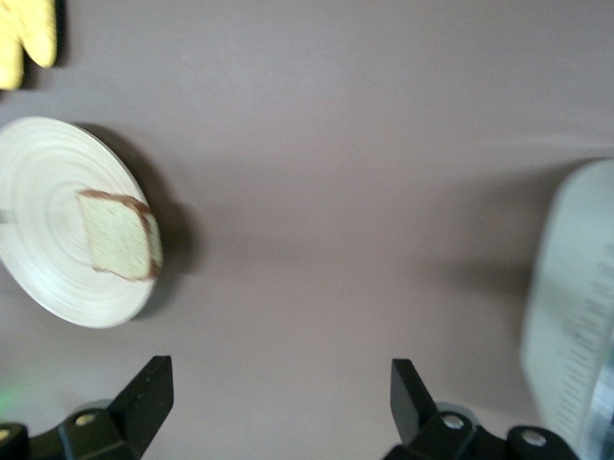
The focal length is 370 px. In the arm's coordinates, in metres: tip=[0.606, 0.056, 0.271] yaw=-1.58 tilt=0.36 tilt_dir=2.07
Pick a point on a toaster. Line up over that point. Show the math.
Toaster: at (575, 316)
Spot straight below the gripper: (373, 218)
Offset right in the picture ≈ 0.167 m
Offset up in the picture ≈ -0.036 m
Picture right, in the arm's axes = (cos(yaw), sin(yaw)) = (cos(-1.58), sin(-1.58)) = (-0.009, -1.000)
Picture up, in the arm's axes = (-sin(yaw), cos(yaw)) = (1.000, -0.009)
Move = offset right × picture right + offset up × picture up = 0.167 × (-0.009, -1.000) + (-0.036) × (1.000, -0.009) = (-0.038, -0.167) m
Goal = tip + move = (0.606, 0.056) + (-0.038, -0.167) = (0.568, -0.111) m
Length of the move = √((-0.038)² + (-0.167)²) = 0.171 m
Lined up already (within 0.02 m)? 0.171 ≥ 0.02, so no
